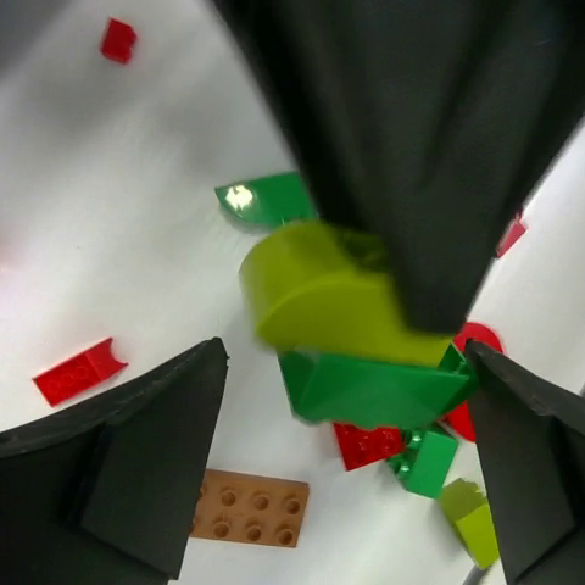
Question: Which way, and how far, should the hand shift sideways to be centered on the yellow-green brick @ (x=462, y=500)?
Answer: Right by 6.1cm.

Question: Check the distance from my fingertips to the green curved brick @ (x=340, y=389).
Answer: About 3.5cm.

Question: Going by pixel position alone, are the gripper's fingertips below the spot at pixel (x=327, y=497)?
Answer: No.

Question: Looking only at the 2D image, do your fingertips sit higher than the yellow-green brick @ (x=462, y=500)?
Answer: Yes.

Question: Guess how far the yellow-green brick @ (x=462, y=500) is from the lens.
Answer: About 25.8cm.

